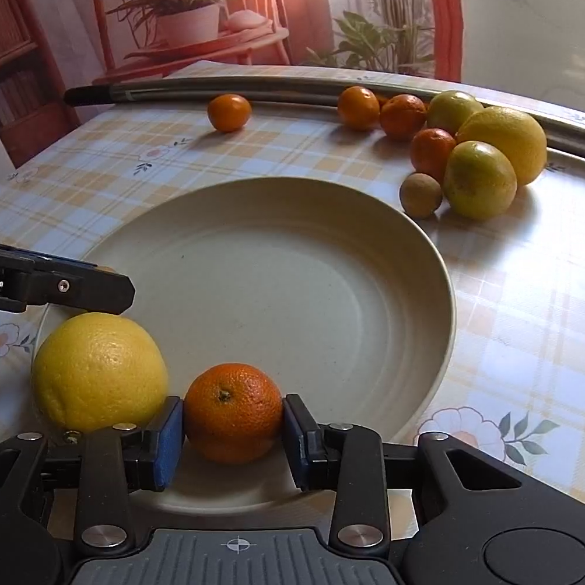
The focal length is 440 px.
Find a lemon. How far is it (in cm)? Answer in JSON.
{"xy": [99, 371], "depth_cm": 13.2}
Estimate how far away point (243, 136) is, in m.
0.377
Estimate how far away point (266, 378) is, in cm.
14.0
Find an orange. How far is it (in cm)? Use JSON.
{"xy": [233, 412], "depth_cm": 12.9}
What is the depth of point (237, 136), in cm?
37.9
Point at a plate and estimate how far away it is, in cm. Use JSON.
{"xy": [440, 272], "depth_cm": 17.9}
